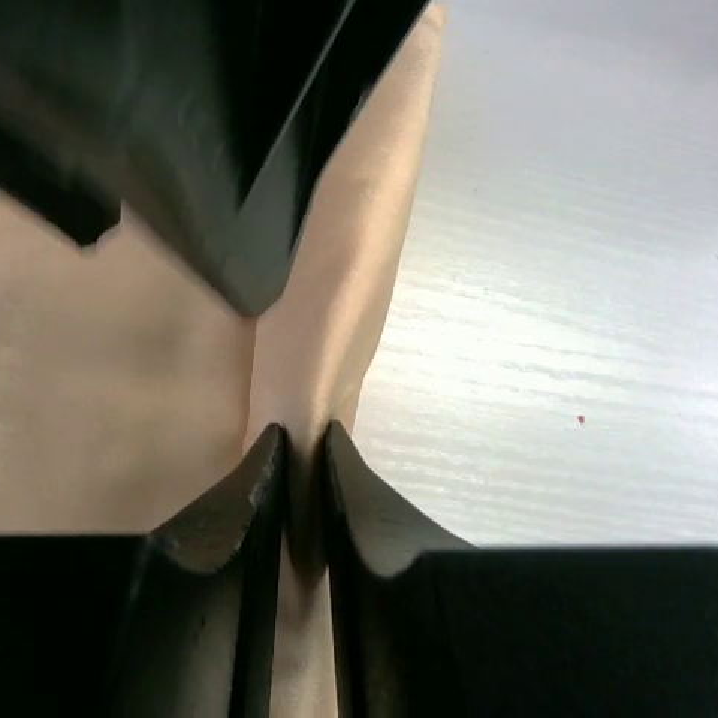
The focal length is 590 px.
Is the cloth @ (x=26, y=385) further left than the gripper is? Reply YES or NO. YES
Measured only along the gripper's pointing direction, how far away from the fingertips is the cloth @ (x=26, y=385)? 2.3 centimetres
